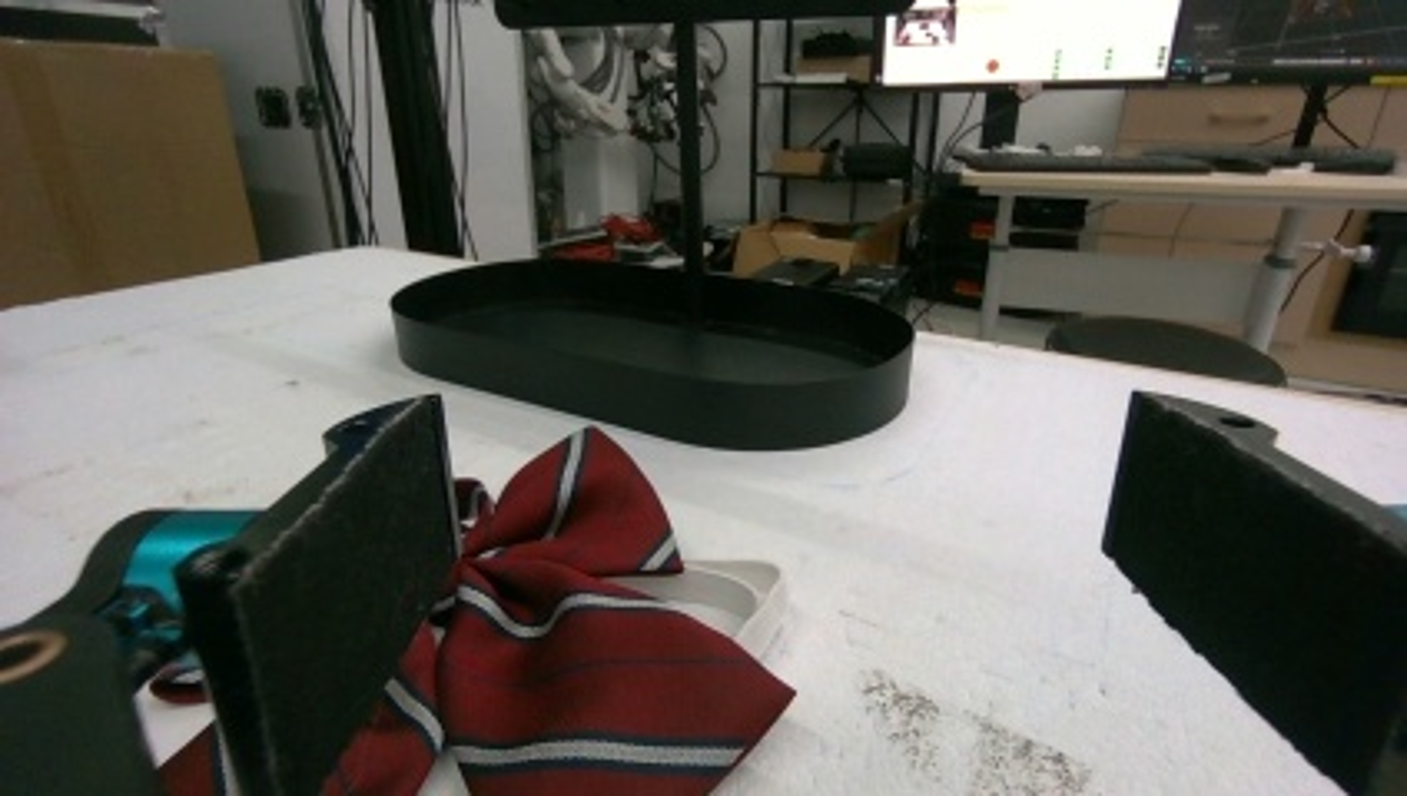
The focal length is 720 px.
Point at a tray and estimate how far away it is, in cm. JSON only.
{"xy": [715, 359], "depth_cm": 39.1}
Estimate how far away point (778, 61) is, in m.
3.16
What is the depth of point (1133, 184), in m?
1.22
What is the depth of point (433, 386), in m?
0.36
